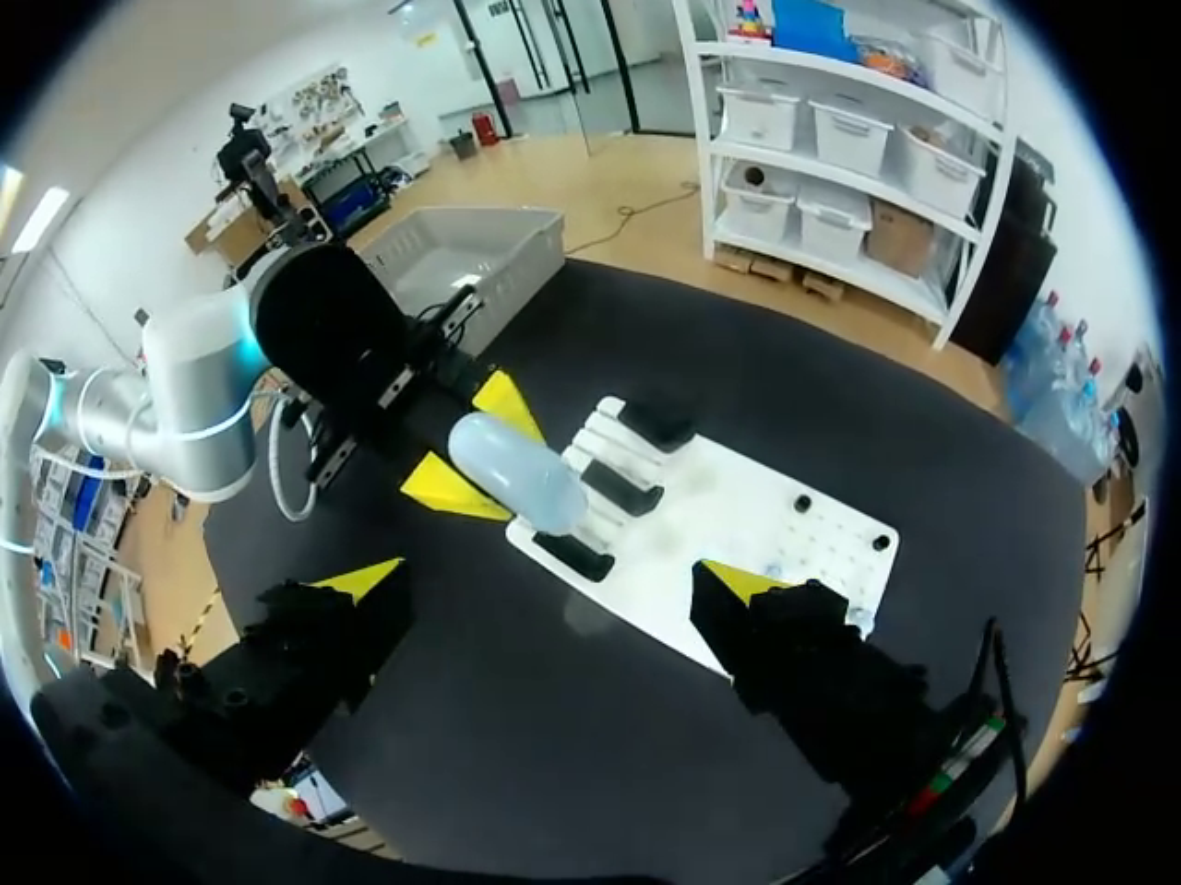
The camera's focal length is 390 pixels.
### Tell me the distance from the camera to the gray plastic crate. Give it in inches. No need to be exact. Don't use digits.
twenty-four inches

